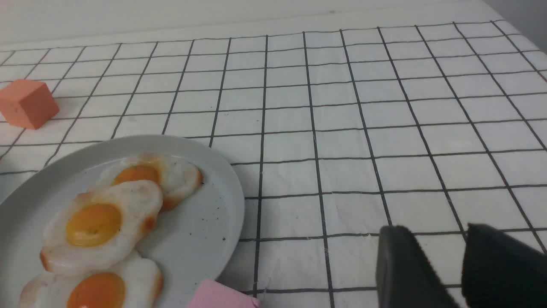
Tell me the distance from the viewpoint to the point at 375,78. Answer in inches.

Roughly 16.8 in.

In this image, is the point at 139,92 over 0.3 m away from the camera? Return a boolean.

true

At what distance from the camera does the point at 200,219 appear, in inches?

That's 11.5 in.

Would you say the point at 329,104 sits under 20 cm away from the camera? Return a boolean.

false

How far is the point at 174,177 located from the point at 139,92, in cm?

It comes to 16.3 cm.

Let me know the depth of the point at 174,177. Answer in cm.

I'd estimate 31.5 cm.

